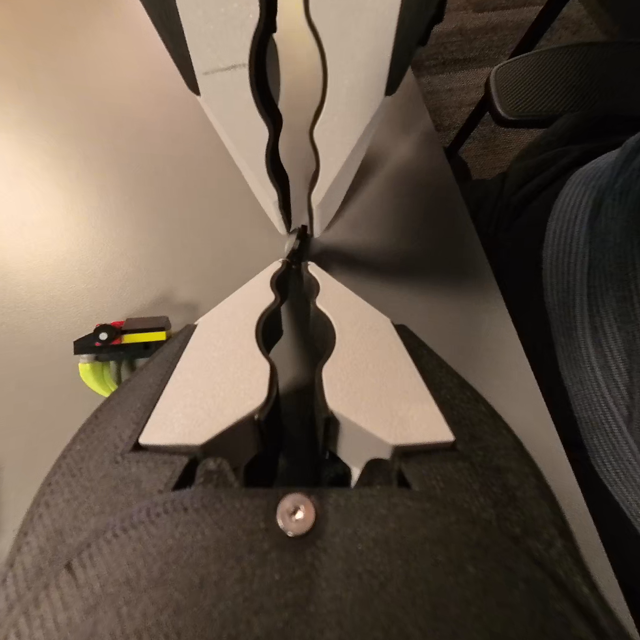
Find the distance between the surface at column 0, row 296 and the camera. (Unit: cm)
Approximately 13.3 centimeters
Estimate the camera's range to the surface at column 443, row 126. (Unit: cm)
Approximately 101.1 centimeters
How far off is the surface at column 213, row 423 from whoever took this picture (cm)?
Approximately 6.8 centimeters
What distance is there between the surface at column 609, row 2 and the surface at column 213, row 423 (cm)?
Approximately 204.6 centimeters
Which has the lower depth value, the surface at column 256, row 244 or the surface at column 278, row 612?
The surface at column 278, row 612
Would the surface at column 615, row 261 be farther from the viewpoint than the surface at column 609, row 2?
No
